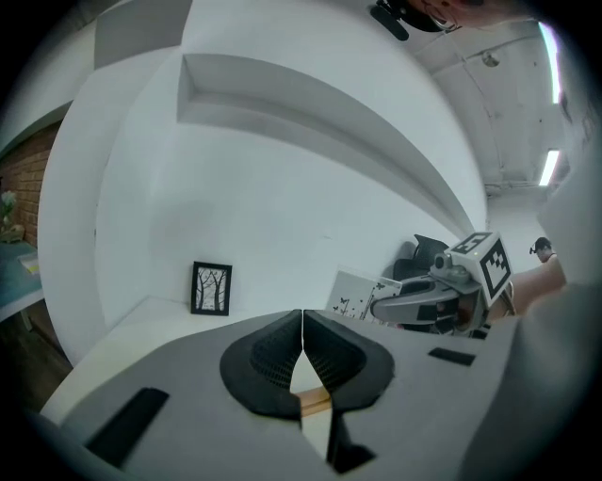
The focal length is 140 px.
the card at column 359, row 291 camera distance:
16.4 cm
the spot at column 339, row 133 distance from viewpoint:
47.6 cm
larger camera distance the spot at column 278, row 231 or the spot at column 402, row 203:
the spot at column 402, row 203
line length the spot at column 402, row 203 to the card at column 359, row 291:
70.3 cm
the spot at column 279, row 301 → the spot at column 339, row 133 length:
67.5 cm
